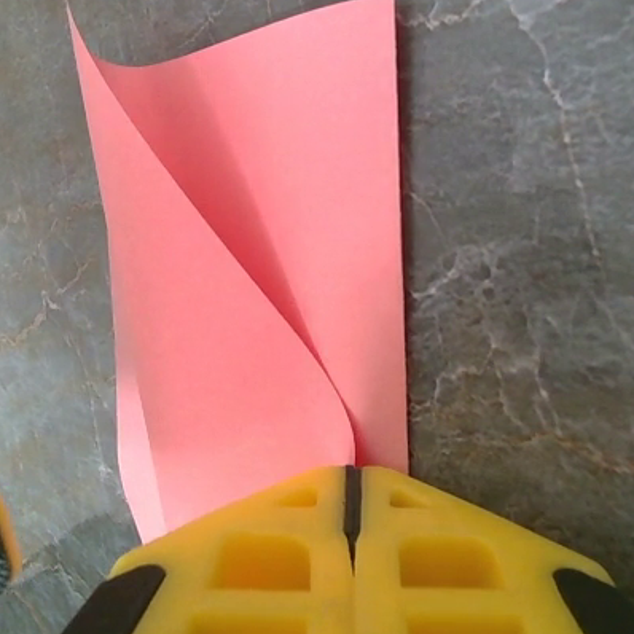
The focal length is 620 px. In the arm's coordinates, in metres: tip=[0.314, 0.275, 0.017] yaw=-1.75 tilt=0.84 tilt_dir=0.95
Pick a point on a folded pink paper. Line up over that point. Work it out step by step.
Folded pink paper: at (260, 254)
Spot straight below the gripper: (373, 492)
Offset right in the picture ≈ -0.021 m
Offset up in the picture ≈ 0.036 m
Picture right, in the arm's axes = (cos(yaw), sin(yaw)) = (cos(-1.75), sin(-1.75)) = (-0.178, -0.984)
Picture up, in the arm's axes = (-sin(yaw), cos(yaw)) = (0.984, -0.178)
Move = offset right × picture right + offset up × picture up = -0.021 × (-0.178, -0.984) + 0.036 × (0.984, -0.178) = (0.039, 0.014) m
New position = tip + move = (0.314, 0.275) + (0.039, 0.014) = (0.353, 0.289) m
Distance to move = √(0.039² + 0.014²) = 0.041 m
Lined up to begin with (within 0.02 m)? 0.041 ≥ 0.02, so no
